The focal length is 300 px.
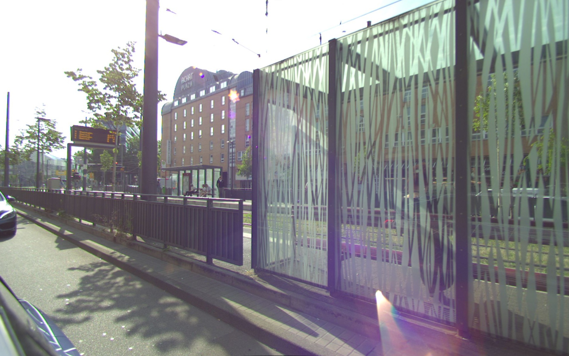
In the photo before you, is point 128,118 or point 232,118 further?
point 232,118

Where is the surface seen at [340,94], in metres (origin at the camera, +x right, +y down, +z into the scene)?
(0.62, -0.81, 3.02)

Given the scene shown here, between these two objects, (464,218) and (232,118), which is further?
(232,118)

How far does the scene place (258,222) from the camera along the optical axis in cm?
1179

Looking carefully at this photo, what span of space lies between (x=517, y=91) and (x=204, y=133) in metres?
63.6

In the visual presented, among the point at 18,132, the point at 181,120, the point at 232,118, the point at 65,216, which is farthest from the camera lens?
the point at 181,120

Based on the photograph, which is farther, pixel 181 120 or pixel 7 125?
pixel 181 120

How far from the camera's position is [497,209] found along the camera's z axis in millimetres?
2165

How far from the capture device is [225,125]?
5734 centimetres

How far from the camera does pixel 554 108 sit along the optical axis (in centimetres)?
197

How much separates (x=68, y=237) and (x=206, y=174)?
18723 millimetres

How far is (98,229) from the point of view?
25.9ft

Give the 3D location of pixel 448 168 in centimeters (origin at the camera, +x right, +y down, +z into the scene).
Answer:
(135, -6, 237)

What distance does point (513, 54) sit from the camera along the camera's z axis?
208cm

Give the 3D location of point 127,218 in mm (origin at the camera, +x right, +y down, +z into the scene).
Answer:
(-3377, 901, 6555)

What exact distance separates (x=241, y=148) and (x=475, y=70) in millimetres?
52118

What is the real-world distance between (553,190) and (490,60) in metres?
0.99

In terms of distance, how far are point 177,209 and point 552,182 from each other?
15.2ft

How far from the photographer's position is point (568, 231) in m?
1.99

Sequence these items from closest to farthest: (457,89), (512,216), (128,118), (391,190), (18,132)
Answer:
(512,216) < (457,89) < (391,190) < (128,118) < (18,132)

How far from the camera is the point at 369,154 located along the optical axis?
9.34 feet

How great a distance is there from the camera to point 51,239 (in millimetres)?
7882

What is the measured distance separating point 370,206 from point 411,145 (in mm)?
675
